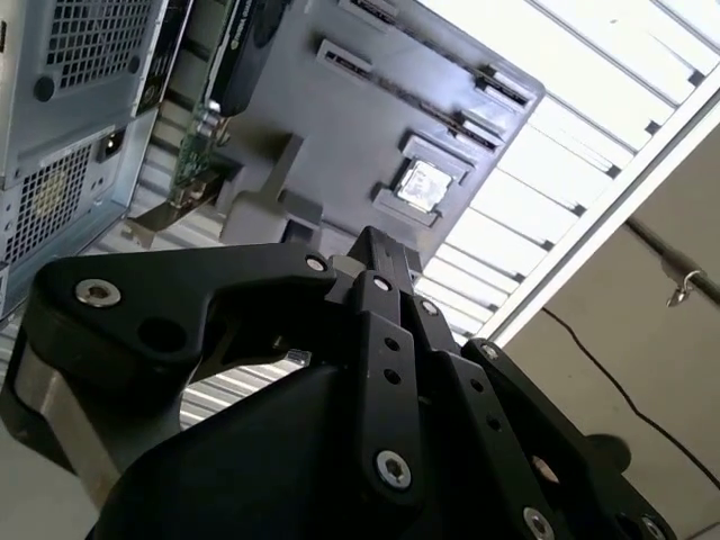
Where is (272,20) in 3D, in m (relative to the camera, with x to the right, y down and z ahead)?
(-0.051, -0.148, 0.262)

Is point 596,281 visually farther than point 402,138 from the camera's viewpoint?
Yes

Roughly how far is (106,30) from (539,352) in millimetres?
1565

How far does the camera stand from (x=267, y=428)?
0.068 metres

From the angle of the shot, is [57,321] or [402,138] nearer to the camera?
[57,321]

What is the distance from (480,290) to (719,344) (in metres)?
1.558

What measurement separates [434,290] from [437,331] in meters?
0.308

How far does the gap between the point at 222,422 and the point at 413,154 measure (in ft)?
0.973

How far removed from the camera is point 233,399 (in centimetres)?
50.1

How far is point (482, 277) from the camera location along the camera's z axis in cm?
41.0

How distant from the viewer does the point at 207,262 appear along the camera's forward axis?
3.56 inches

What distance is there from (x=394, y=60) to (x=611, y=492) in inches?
11.53

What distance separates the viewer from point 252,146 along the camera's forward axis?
34.1 centimetres

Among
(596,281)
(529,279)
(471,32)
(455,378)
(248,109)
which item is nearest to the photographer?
(455,378)

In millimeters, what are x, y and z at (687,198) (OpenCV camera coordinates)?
(828, -178, 1108)

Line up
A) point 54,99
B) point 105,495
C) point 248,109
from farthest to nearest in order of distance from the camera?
point 248,109 > point 54,99 > point 105,495

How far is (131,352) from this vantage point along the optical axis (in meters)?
0.064

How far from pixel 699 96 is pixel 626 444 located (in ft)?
6.158

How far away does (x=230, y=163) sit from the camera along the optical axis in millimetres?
347

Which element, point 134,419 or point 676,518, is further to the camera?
point 676,518

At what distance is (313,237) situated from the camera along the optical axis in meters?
0.343

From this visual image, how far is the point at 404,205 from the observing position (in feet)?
1.169

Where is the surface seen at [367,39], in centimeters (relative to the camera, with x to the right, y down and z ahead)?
(0.6, -15.6, 30.1)
